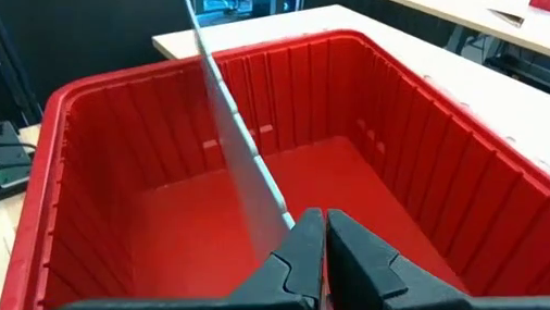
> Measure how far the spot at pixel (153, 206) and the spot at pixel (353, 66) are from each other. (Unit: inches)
Estimated: 14.9 inches.
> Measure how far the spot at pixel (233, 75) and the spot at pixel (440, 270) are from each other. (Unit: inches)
Estimated: 15.1 inches.
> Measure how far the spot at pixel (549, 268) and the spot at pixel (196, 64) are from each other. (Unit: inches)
Estimated: 18.2 inches.
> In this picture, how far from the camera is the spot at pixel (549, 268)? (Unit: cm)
Approximately 29.4 centimeters.
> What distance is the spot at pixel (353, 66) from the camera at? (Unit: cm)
55.1 centimeters or so.
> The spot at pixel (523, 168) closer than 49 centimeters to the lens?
yes
